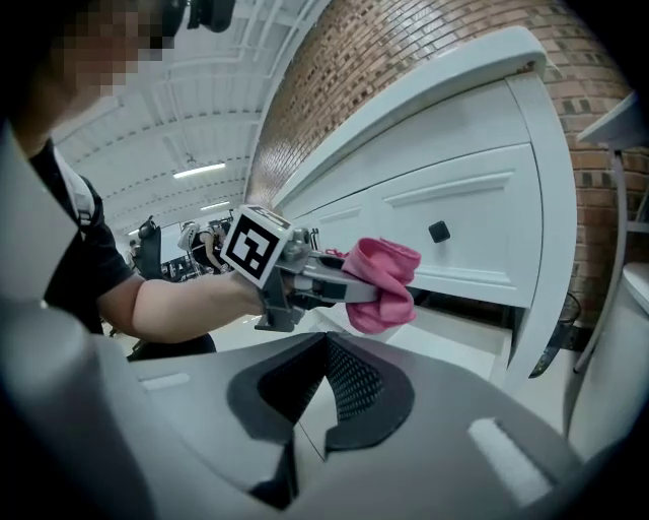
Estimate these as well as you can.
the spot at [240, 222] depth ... 0.145m
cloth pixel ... [384, 279]
